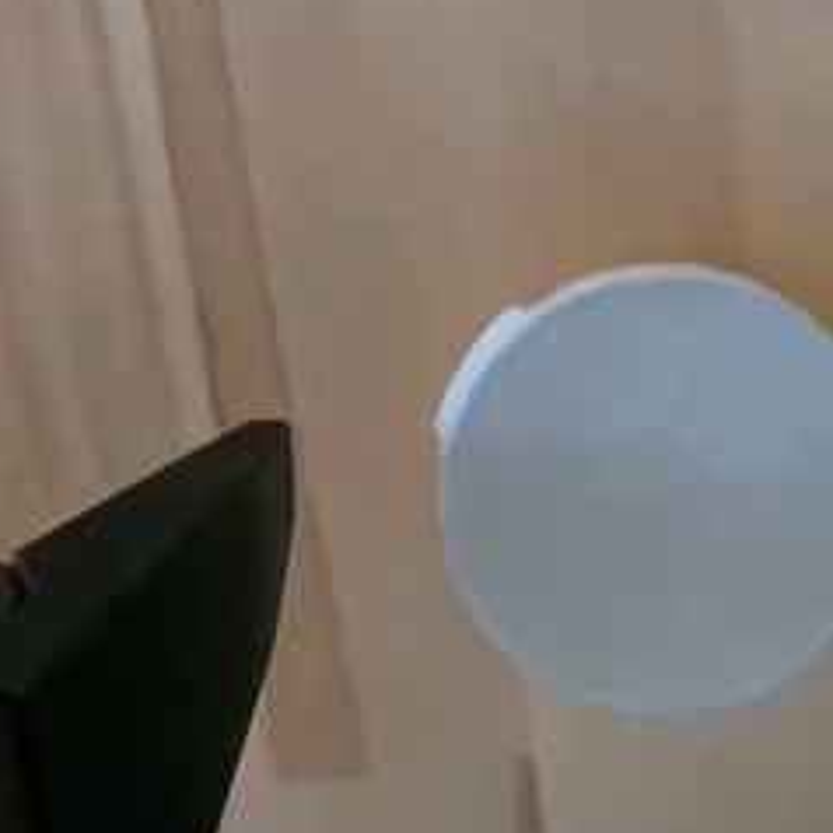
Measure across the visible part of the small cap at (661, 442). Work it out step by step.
Real size ~ 4.4 cm
Opposite edges: (661, 267), (661, 708)
Size in the image = 708 - 267 = 441 px
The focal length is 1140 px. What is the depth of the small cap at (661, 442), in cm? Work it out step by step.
Depth = focal length * real size / size in the image = 1140 * 4.4 / 441 = 11.4 cm
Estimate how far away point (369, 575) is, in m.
0.189
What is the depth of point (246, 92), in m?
0.182
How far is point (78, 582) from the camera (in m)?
0.071
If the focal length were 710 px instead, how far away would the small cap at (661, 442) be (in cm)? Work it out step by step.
Depth = focal length * real size / size in the image = 710 * 4.4 / 441 = 7.1 cm
